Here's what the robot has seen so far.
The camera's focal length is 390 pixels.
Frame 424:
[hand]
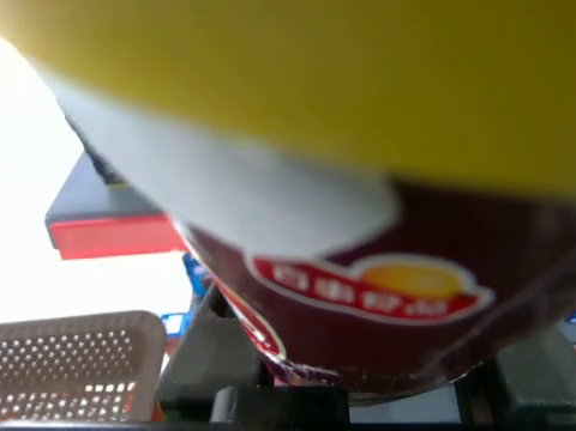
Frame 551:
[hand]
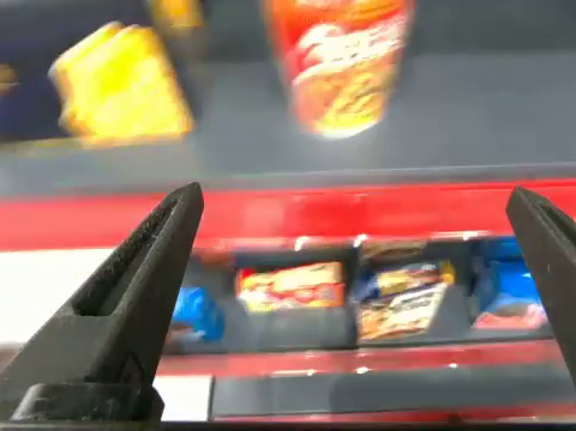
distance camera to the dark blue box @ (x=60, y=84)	249 mm
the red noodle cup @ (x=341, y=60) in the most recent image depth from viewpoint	204 mm
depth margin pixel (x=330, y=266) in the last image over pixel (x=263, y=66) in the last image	242 mm
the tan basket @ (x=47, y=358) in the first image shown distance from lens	381 mm
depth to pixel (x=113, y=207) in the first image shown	401 mm
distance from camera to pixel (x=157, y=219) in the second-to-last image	391 mm
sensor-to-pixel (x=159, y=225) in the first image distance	391 mm
